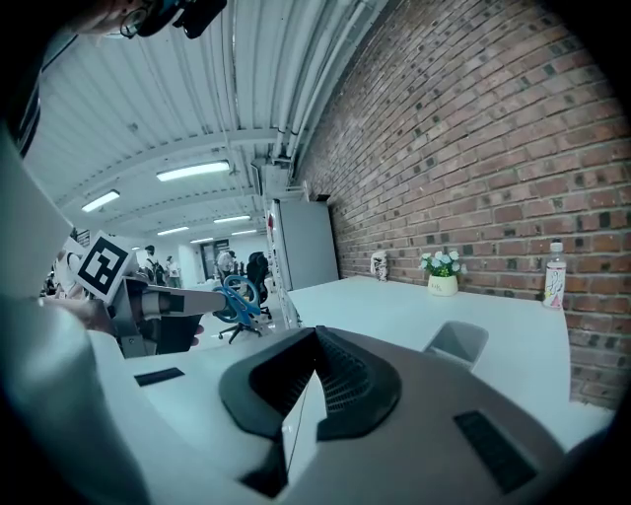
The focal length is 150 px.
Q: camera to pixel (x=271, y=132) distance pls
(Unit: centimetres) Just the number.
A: 178.4
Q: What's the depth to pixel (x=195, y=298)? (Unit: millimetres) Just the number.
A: 150
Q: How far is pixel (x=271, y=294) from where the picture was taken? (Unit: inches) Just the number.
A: 147.7
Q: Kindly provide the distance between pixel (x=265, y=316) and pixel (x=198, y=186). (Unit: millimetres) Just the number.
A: 3299
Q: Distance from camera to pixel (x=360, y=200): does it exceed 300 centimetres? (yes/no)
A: no
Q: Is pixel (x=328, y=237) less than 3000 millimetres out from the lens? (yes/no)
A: yes
